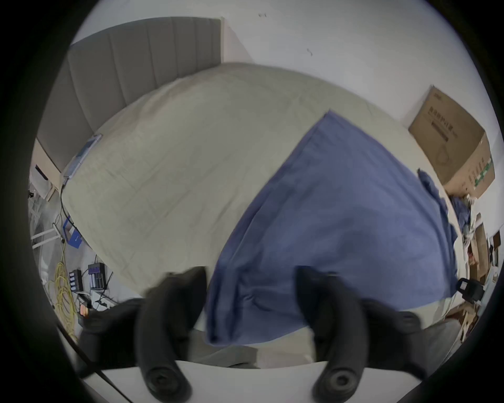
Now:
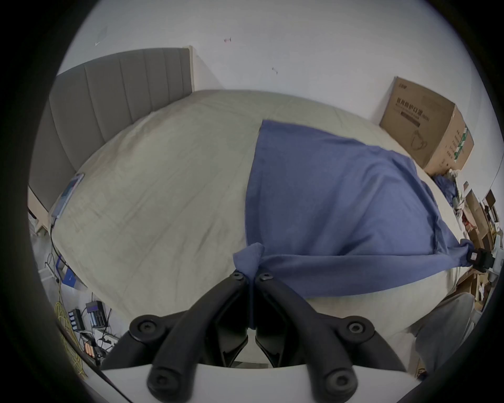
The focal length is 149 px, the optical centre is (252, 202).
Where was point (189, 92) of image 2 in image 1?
[217, 62]
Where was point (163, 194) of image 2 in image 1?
[184, 159]
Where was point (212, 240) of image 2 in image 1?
[232, 212]
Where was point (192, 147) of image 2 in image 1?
[219, 115]
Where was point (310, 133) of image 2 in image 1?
[342, 121]
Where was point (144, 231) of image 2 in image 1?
[160, 195]
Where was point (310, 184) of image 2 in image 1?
[337, 172]
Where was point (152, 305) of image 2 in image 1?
[159, 274]
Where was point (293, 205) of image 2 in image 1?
[319, 191]
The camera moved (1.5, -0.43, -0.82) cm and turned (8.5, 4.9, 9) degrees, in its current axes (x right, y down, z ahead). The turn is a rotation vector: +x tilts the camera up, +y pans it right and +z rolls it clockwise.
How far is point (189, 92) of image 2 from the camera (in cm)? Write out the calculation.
Match in image 1: (217, 62)
Lens distortion: too large to triangulate
Estimated depth: about 79.7 cm
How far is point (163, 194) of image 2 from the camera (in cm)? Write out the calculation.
Match in image 1: (184, 159)
Lens distortion: too large to triangulate
Estimated depth: about 20.3 cm
